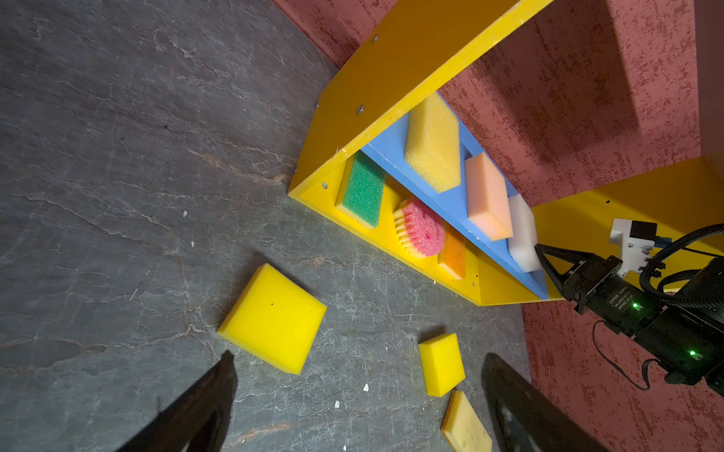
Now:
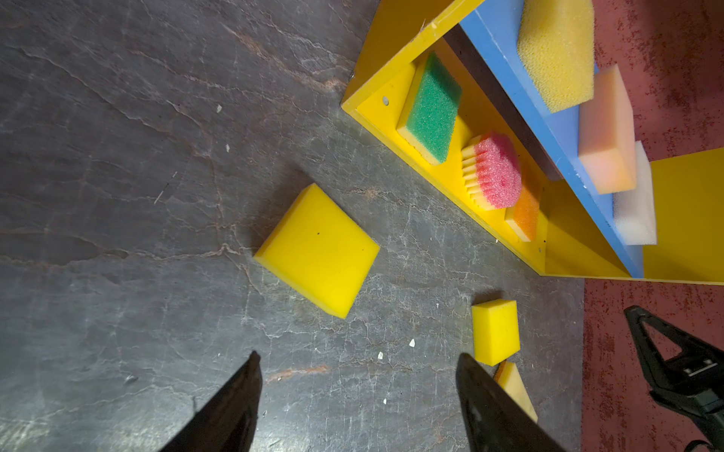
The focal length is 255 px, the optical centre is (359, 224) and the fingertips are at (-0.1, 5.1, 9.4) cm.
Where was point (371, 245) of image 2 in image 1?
[319, 306]
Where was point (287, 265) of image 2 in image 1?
[246, 335]
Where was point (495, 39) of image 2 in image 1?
[385, 157]
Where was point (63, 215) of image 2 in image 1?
[51, 323]
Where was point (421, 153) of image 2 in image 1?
[358, 221]
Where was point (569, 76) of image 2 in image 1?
[440, 173]
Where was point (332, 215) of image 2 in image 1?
[283, 286]
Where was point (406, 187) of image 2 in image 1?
[348, 249]
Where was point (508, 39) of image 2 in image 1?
[396, 154]
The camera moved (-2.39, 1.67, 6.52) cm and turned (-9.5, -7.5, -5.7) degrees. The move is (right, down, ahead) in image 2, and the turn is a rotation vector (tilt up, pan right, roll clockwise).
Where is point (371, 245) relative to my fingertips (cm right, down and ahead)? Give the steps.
Match in image 1: (319, 306)
Lens distortion: small
With the camera's turn undone = (319, 306) rotated by (9.5, 7.5, 5.7) degrees = (348, 258)
Parallax in x = 348 - 371 = -23 px
Pixels from centre = 348 - 359 = -11 px
Depth = (focal length * move right - pixels from centre * move ahead) / parallax = (255 * (-2.39) - (-11) * 6.52) / (-23) = (-609.45 - (-71.72)) / (-23) = -537.73 / (-23) = 23.4 cm
Right of the camera: about 1.2 cm
Down from the camera: about 1.8 cm
From the fingertips = (right, down, depth) - fingertips = (1.2, 1.8, 23.4) - (-0.1, 5.1, 9.4) = (1.3, -3.3, 14.0) cm
If I closed now, would that point be between the fingertips? no
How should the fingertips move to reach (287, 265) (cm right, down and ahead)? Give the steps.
Match in image 1: (246, 335)
Lens distortion: small, but non-square pixels can throw off triangulation
Depth: about 18.9 cm
Right of the camera: about -5.3 cm
Down from the camera: about 2.8 cm
From the fingertips = (right, down, depth) - fingertips = (-5.3, 2.8, 18.9) - (-0.1, 5.1, 9.4) = (-5.2, -2.3, 9.5) cm
If I closed now, would that point be between the fingertips? no
